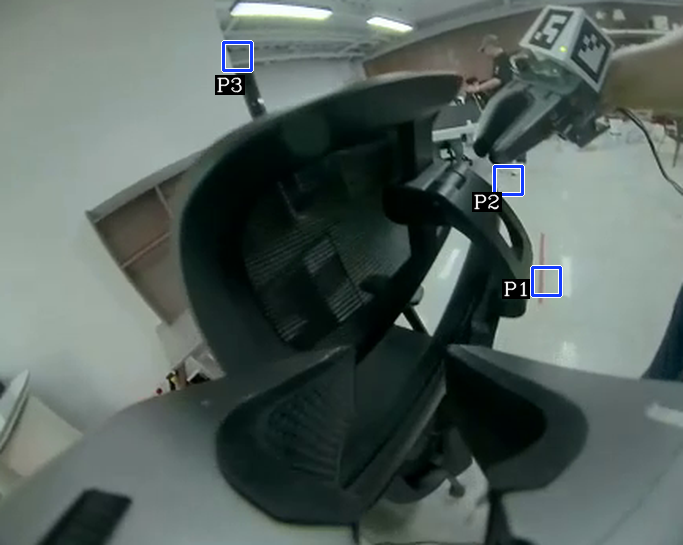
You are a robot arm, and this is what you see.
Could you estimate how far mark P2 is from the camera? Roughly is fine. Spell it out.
Two hundred thirty-one centimetres
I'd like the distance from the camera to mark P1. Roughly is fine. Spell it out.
One hundred twenty centimetres
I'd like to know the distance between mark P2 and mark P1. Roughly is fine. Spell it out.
One hundred seventy-nine centimetres
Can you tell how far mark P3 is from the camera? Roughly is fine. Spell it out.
Two hundred ninety-one centimetres
